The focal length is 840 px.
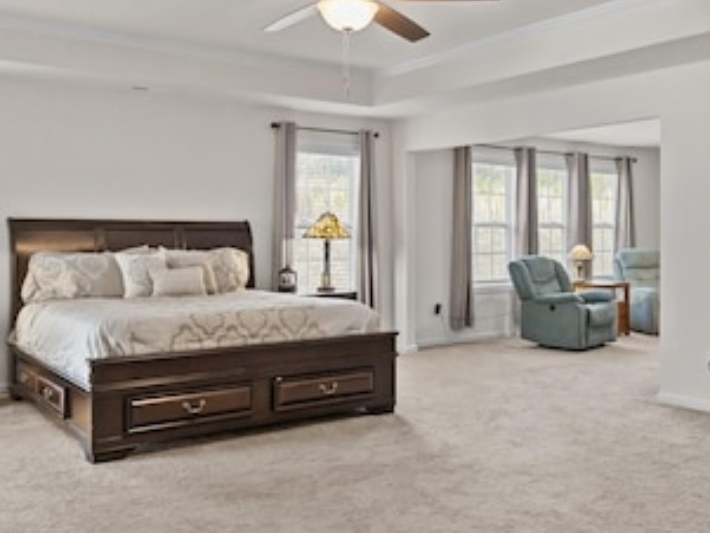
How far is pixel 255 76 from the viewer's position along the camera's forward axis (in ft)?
22.7

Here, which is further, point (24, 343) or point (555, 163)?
point (555, 163)

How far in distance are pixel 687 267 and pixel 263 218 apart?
3.80 meters

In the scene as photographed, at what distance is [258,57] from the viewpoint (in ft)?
22.5

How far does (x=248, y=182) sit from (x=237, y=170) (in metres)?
0.16

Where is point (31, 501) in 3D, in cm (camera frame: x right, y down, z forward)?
(-149, 109, 400)

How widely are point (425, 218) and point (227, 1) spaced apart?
13.9ft

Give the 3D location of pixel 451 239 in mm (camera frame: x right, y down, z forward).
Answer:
(1080, -303, 9242)

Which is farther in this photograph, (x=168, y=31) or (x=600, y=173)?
(x=600, y=173)

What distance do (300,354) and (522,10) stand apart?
2649 millimetres

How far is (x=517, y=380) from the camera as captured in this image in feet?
22.9

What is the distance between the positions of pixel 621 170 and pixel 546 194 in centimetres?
135

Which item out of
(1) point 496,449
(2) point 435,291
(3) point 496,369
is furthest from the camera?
(2) point 435,291

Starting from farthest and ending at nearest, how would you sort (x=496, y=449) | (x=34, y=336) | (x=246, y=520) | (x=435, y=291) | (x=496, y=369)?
(x=435, y=291) → (x=496, y=369) → (x=34, y=336) → (x=496, y=449) → (x=246, y=520)

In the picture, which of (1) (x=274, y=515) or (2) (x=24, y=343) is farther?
(2) (x=24, y=343)

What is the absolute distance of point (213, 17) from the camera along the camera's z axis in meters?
5.70

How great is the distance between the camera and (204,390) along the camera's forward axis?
499 centimetres

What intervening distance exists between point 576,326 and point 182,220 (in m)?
4.09

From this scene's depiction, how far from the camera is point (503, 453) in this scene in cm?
470

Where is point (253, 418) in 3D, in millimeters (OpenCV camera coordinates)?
(-610, 924, 5165)

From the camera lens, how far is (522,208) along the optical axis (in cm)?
982

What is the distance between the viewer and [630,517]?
362cm

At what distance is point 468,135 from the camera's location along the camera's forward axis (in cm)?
775
